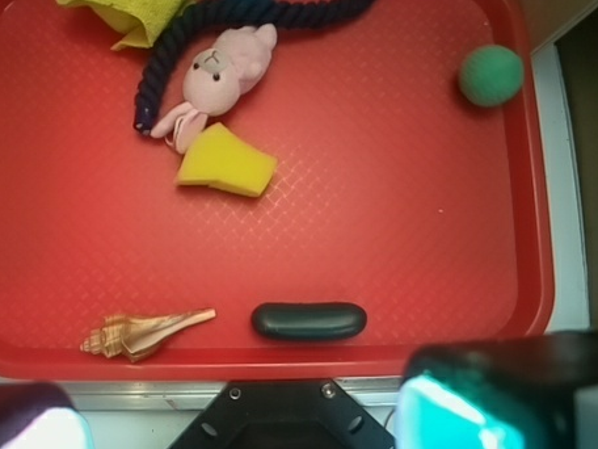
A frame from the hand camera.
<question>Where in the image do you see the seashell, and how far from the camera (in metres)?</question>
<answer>(143, 334), 0.255m</answer>
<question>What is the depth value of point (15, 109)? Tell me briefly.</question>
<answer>About 0.283m.</answer>
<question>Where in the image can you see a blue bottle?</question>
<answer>I can't spot any blue bottle.</answer>
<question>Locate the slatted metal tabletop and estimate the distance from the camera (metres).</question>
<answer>I'd need a view that shows the slatted metal tabletop, and this one doesn't.</answer>
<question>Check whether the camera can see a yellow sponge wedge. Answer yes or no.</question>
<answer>yes</answer>
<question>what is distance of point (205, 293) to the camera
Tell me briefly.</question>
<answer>0.282m.</answer>
